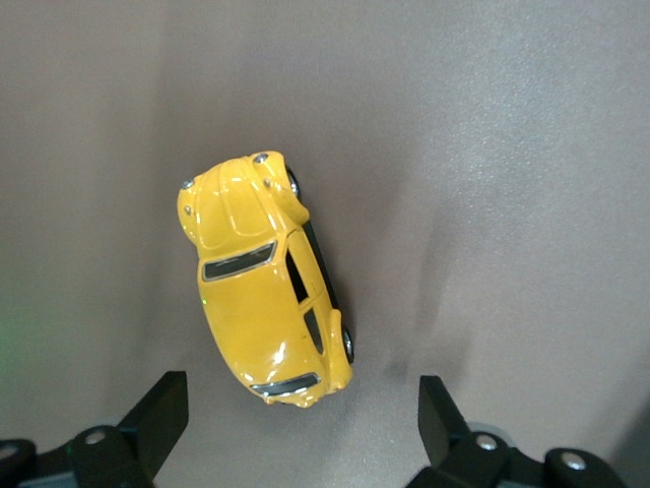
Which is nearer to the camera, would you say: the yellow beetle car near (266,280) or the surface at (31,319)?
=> The nearer to the camera, of the yellow beetle car near (266,280) and the surface at (31,319), is the yellow beetle car near (266,280).
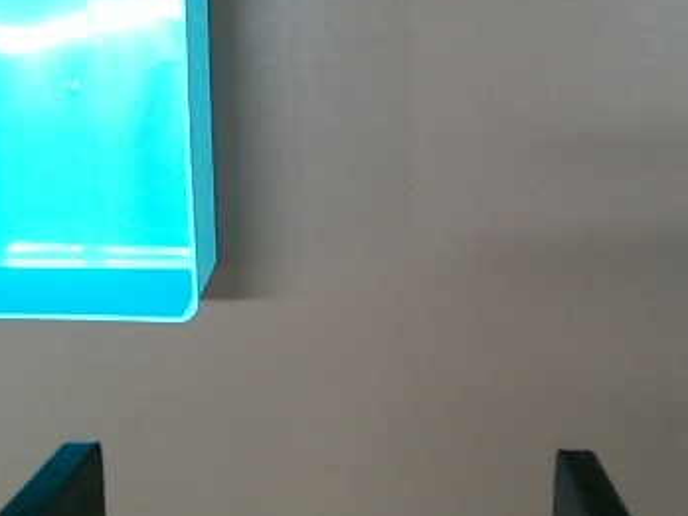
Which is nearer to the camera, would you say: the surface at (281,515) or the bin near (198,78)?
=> The nearer to the camera, of the surface at (281,515) and the bin near (198,78), is the bin near (198,78).
